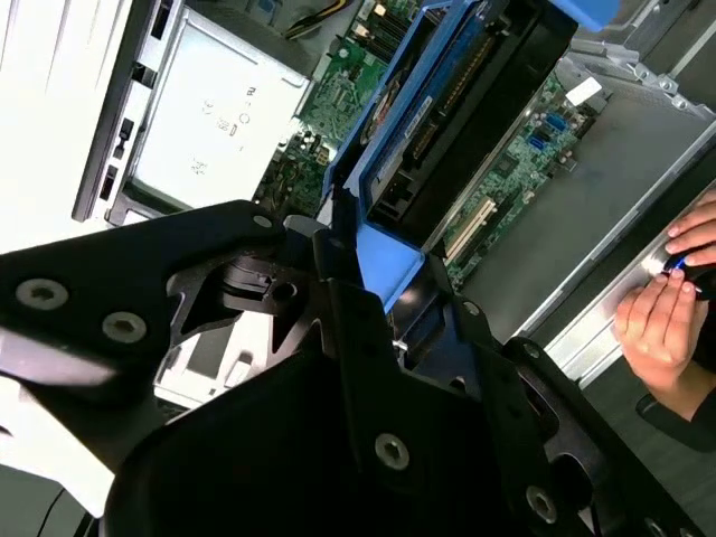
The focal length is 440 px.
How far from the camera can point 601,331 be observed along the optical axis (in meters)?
0.574

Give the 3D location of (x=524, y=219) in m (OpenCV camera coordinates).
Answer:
(0.175, -0.048, 0.460)

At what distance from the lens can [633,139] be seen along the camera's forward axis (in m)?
0.361

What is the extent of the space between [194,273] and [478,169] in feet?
0.293

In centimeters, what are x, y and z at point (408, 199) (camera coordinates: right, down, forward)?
(1.6, -2.1, 13.8)

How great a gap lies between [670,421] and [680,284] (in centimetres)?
45.8

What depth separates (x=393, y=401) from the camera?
2.93 inches

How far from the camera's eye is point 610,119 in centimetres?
40.6

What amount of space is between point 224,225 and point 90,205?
24.7 cm

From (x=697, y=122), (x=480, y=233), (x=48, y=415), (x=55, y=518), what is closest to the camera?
(x=48, y=415)

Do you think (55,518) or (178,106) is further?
(55,518)

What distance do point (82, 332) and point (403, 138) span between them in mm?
107

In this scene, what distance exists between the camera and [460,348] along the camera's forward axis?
106mm

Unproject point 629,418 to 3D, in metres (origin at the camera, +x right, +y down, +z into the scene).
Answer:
(1.178, 0.660, 1.889)

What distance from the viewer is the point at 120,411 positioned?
0.214 ft

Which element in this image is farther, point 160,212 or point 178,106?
point 160,212

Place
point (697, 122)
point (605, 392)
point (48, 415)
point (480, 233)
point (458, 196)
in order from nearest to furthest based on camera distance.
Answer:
point (48, 415), point (458, 196), point (697, 122), point (480, 233), point (605, 392)

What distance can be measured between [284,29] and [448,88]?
0.315 metres

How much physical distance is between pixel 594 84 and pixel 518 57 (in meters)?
0.285

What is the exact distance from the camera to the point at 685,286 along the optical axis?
481mm

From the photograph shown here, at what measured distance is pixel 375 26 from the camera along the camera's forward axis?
1.209ft

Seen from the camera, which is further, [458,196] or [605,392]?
[605,392]

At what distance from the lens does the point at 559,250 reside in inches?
14.69
